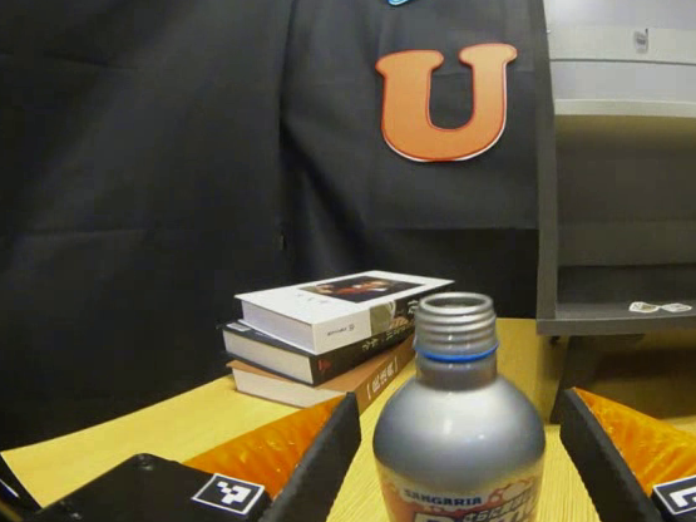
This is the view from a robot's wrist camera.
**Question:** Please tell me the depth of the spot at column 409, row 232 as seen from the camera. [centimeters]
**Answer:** About 80.2 centimeters.

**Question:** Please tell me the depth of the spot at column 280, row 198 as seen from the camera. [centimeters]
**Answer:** About 92.1 centimeters.

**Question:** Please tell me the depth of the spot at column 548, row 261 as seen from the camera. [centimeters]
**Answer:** About 29.2 centimeters.

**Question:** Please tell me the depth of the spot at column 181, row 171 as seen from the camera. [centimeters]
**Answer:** About 77.9 centimeters.

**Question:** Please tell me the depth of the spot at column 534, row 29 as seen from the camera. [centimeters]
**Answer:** About 26.5 centimeters.

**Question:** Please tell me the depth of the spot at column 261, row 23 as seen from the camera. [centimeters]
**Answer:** About 82.8 centimeters.

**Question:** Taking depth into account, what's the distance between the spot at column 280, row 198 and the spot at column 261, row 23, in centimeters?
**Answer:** About 50.6 centimeters.

